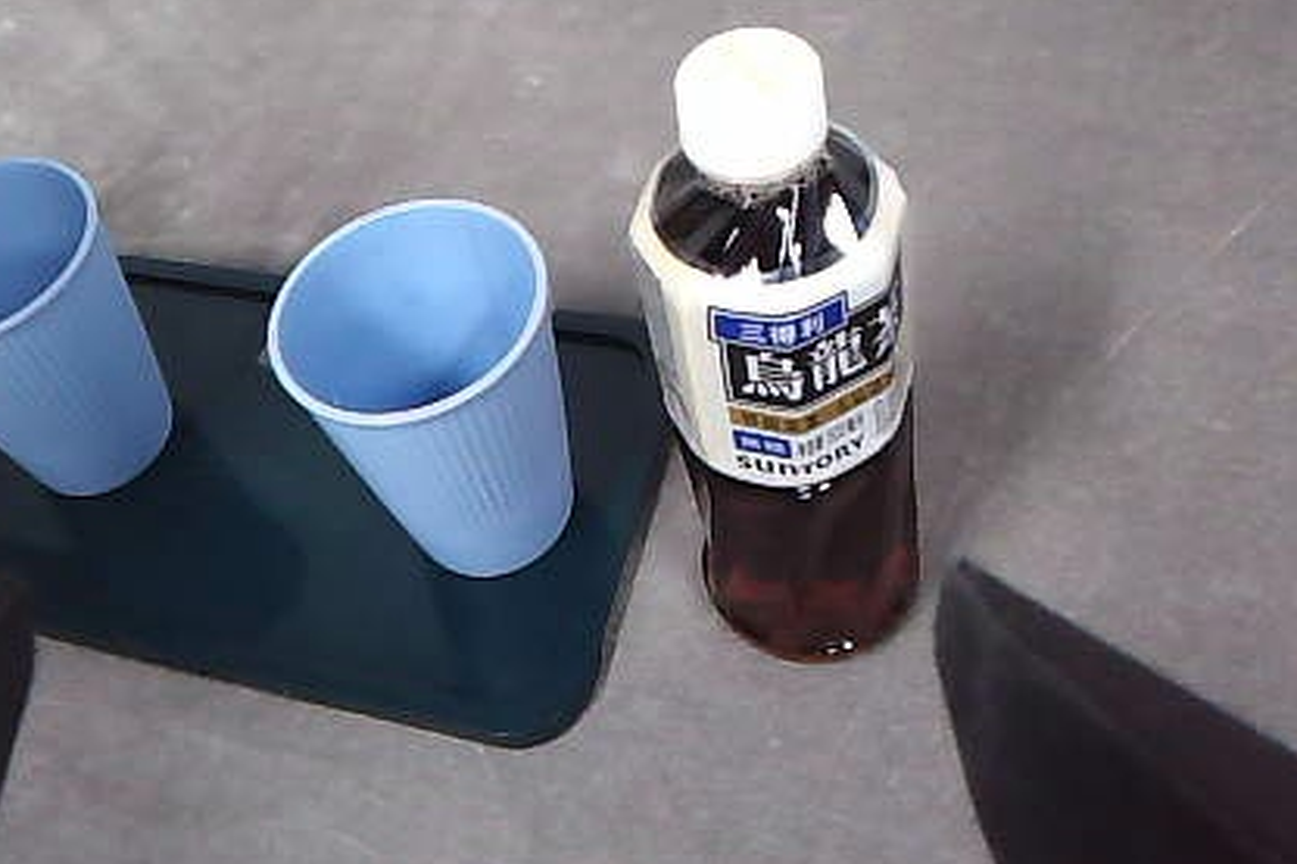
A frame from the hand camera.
1. Imagine someone sliding the tray located at (247, 563) over to the bottle located at (765, 226). Right or left, in the image?
right
2. Is the bottle located at (765, 226) narrow enough for the fingers, given they open to 10 cm? Return a boolean.
true
3. From the tray located at (247, 563), is the bottle located at (765, 226) down or up in the frame?
up
4. Would getting the bottle located at (765, 226) to the tray located at (247, 563) involve moving it closer to the camera or farther from the camera?
farther
